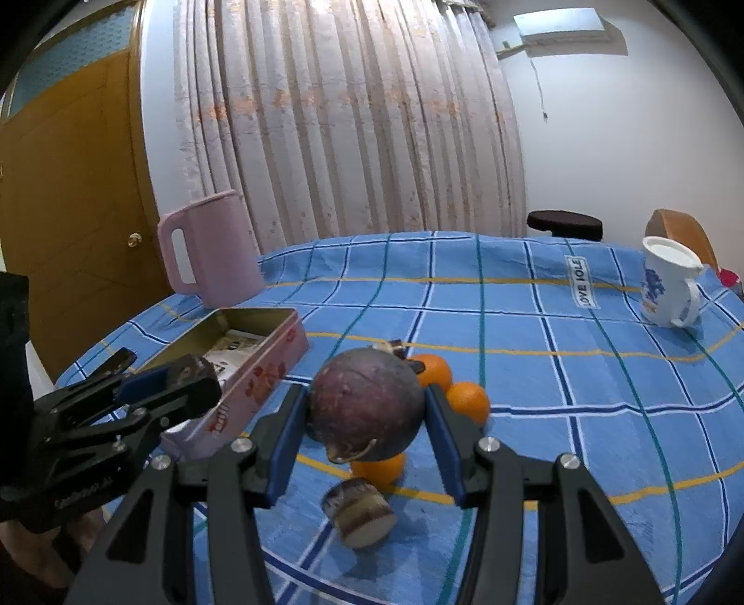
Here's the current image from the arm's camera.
Is the sign of range_to(the pink jug) minus range_to(the larger dull purple round fruit seen at (x=365, y=395)) positive or negative? Answer in JSON.
Answer: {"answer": "positive"}
If the camera moved only as far as the larger dull purple round fruit seen at (x=365, y=395) is away, would it still fall short of the pink jug? Answer in JSON.
Answer: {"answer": "yes"}
Suppose the pink jug leans over sideways onto the larger dull purple round fruit seen at (x=365, y=395). Which side of the pink jug should be propped, left or right, camera's view? Answer in JSON.
Answer: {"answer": "right"}
Suppose a toy car drives from the pink jug straight to the photo's left side. Does it have to cross the middle of the photo? Answer in JSON.
Answer: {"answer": "no"}
